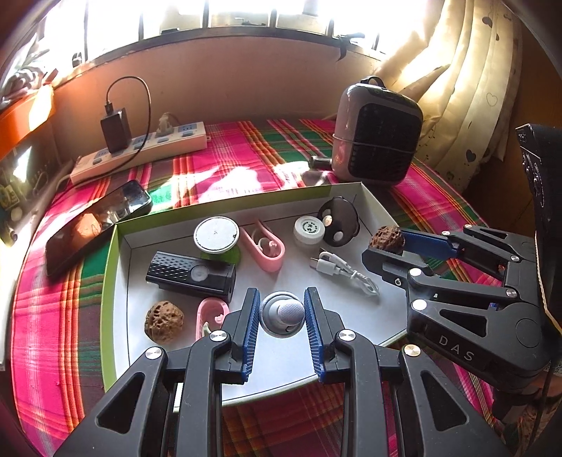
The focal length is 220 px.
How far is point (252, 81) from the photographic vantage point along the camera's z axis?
0.370 metres

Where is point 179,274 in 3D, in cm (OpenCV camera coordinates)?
(-7.1, 2.4, 13.8)

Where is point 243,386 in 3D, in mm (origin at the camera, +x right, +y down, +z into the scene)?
(-24, 94, 114)

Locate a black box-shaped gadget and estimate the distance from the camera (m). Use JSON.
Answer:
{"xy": [191, 274], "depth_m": 0.139}

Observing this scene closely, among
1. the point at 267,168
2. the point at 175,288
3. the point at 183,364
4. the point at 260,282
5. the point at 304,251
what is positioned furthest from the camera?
the point at 267,168

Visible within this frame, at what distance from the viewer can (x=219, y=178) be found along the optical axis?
0.253 meters

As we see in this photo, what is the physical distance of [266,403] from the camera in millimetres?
109

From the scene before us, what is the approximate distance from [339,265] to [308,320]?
79 mm

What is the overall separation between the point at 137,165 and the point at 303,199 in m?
0.268

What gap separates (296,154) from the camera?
0.315m

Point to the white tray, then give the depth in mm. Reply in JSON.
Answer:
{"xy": [119, 283], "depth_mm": 134}

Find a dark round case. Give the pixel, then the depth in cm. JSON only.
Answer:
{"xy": [338, 219], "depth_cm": 18.8}

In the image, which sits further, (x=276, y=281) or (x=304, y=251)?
(x=304, y=251)

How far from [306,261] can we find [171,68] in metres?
0.448

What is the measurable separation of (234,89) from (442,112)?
0.535m

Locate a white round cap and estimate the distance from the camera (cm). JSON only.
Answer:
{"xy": [308, 230], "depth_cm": 18.1}

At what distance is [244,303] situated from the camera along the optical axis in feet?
0.331

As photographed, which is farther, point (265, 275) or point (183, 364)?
point (265, 275)

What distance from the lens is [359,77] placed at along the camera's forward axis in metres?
0.403

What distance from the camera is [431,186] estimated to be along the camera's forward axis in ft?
1.038

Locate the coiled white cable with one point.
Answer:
(342, 272)

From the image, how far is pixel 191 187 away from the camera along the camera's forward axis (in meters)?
0.233
